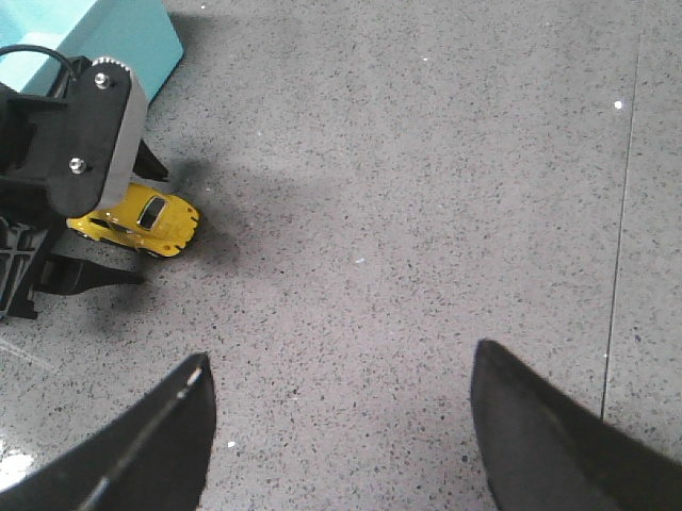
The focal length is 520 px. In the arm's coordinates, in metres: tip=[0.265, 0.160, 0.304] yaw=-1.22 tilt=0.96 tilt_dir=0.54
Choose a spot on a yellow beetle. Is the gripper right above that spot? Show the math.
Yellow beetle: at (152, 223)
Where the gripper would land: (450, 498)
Error right in the image ≈ -0.180 m
Error up in the image ≈ 0.178 m
Image right, in the arm's axes = (cos(yaw), sin(yaw)) = (cos(-1.22), sin(-1.22)) = (0.344, -0.939)
Image up, in the arm's axes = (-sin(yaw), cos(yaw)) = (0.939, 0.344)
Move = error right * image right + error up * image up = -0.180 * (0.344, -0.939) + 0.178 * (0.939, 0.344) = (0.105, 0.230) m
New position = tip + move = (0.265, 0.160) + (0.105, 0.230) = (0.370, 0.390) m
Distance to move = sqrt(0.105^2 + 0.230^2) = 0.253 m
Lined up (within 0.02 m)? 0.253 >= 0.02, so no
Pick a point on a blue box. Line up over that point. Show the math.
Blue box: at (129, 31)
Where the gripper would land: (450, 498)
Error right in the image ≈ -0.208 m
Error up in the image ≈ 0.346 m
Image right, in the arm's axes = (cos(yaw), sin(yaw)) = (cos(-1.22), sin(-1.22)) = (0.344, -0.939)
Image up, in the arm's axes = (-sin(yaw), cos(yaw)) = (0.939, 0.344)
Move = error right * image right + error up * image up = -0.208 * (0.344, -0.939) + 0.346 * (0.939, 0.344) = (0.253, 0.314) m
New position = tip + move = (0.265, 0.160) + (0.253, 0.314) = (0.518, 0.474) m
Distance to move = sqrt(0.253^2 + 0.314^2) = 0.403 m
Already lined up (within 0.02 m)? 0.403 >= 0.02, so no
